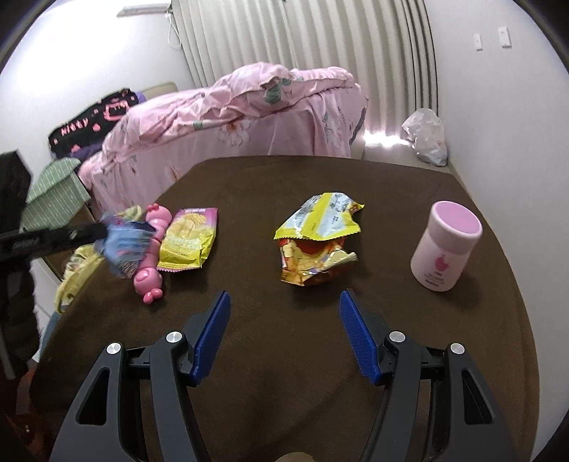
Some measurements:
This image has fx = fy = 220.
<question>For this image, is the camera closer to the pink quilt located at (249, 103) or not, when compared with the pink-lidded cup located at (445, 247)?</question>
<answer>no</answer>
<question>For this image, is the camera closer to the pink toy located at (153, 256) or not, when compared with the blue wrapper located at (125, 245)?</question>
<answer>no</answer>
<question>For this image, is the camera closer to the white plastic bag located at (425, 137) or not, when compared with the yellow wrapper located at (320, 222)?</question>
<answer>no</answer>
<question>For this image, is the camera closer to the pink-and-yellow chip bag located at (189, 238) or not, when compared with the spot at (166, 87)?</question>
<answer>yes</answer>
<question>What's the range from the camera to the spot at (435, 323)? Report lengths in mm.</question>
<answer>139mm</answer>
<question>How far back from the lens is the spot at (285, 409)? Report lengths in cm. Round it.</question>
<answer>11cm</answer>
